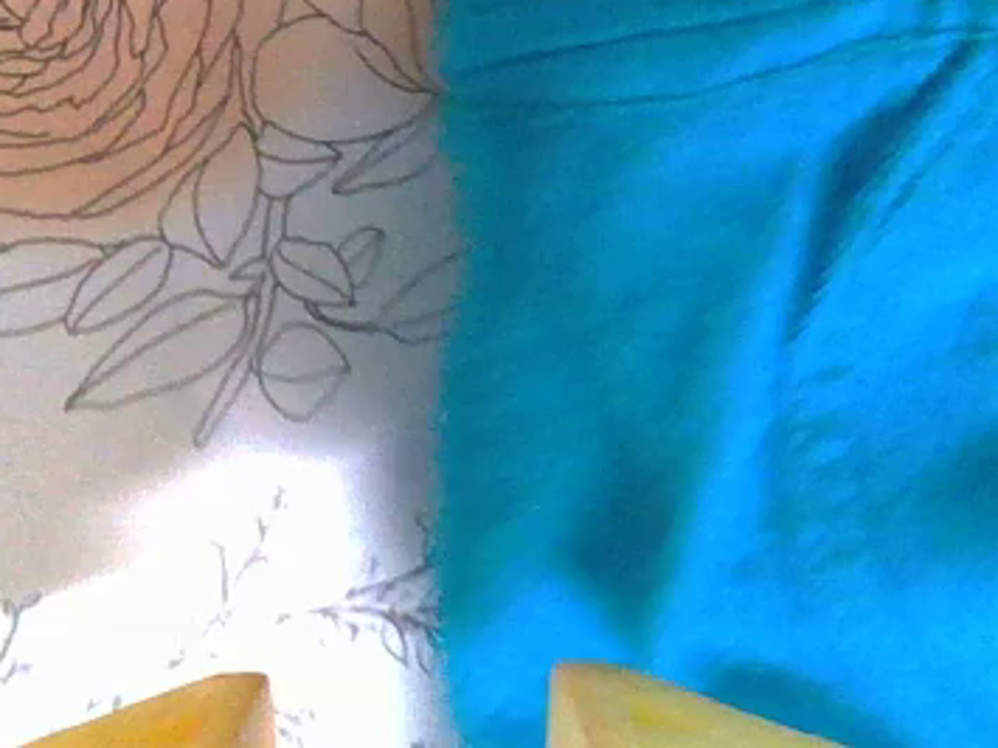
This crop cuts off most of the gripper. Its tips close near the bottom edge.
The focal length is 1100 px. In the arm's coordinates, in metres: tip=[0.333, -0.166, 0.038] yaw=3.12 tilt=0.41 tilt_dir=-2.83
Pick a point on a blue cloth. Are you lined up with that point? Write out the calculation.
Blue cloth: at (867, 102)
Where the gripper would land: (324, 587)
Offset right in the image ≈ 0.044 m
Offset up in the image ≈ 0.050 m
Image right, in the arm's axes = (cos(yaw), sin(yaw)) = (cos(3.12), sin(3.12)) = (-1.000, 0.022)
Image up, in the arm's axes = (-sin(yaw), cos(yaw)) = (-0.022, -1.000)
Move = offset right * image right + offset up * image up = 0.044 * (-1.000, 0.022) + 0.050 * (-0.022, -1.000) = (-0.045, -0.049) m
Goal = tip + move = (0.333, -0.166) + (-0.045, -0.049) = (0.288, -0.215) m
Length of the move = sqrt((-0.045)^2 + (-0.049)^2) = 0.067 m
Lined up (within 0.02 m)? 0.067 >= 0.02, so no
